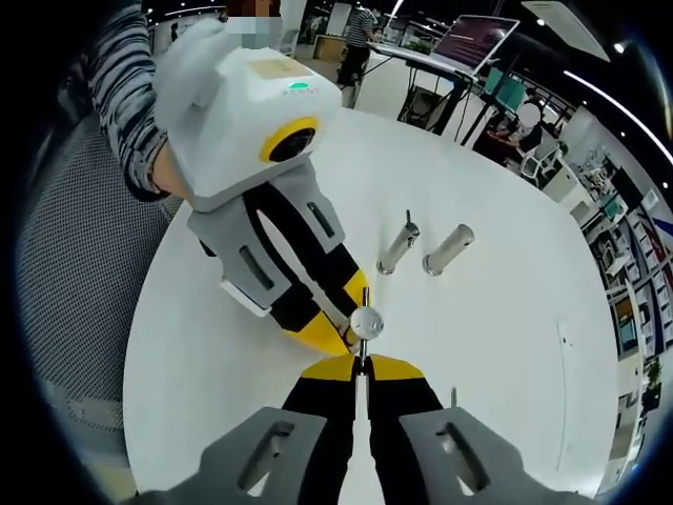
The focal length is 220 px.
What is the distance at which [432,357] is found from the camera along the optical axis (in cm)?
17.9

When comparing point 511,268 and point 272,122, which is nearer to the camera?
point 272,122

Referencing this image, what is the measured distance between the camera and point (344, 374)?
8.7 centimetres

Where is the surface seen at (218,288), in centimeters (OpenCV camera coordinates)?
(-11.4, 2.7, 16.7)

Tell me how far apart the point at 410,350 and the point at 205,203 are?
0.608ft

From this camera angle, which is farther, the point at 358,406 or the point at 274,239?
the point at 274,239

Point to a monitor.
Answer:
(478, 37)

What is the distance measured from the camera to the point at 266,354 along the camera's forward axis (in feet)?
0.50

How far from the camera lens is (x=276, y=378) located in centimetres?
14.4

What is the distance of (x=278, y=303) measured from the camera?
0.369 feet

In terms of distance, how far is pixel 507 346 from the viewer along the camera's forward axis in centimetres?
20.0

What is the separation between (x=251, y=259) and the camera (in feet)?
0.35

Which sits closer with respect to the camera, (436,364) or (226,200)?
(226,200)

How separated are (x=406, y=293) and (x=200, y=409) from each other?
8.36 inches

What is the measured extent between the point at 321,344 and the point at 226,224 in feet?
0.28

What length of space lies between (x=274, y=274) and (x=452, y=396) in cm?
18.6

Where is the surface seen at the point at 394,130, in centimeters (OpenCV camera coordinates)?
(9.0, -25.4, 39.1)

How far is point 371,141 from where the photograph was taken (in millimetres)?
343
